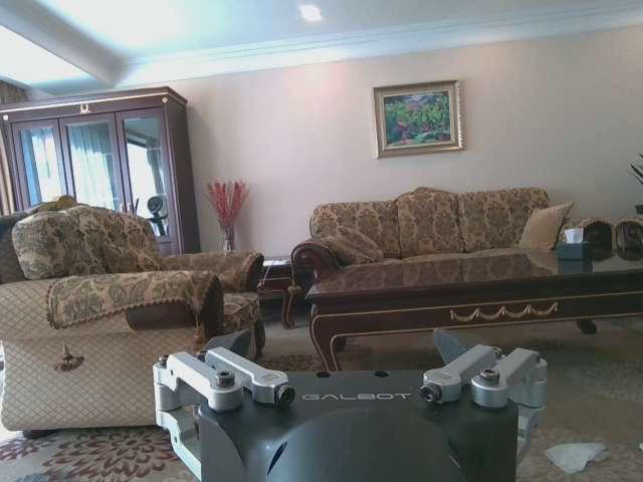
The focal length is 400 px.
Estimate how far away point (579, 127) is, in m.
3.50
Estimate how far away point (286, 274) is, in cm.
293.4
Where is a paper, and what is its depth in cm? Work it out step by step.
Pixel: (575, 456)
Endpoints: (549, 459), (606, 456)
Size in the image = sqrt((606 - 549)^2 + (459 - 456)^2) = 57 px
True size ≈ 17.1 cm
Depth = focal length * true size / size in the image = 400 * 17.1 / 57 = 120.0 cm
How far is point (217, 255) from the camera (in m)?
2.37
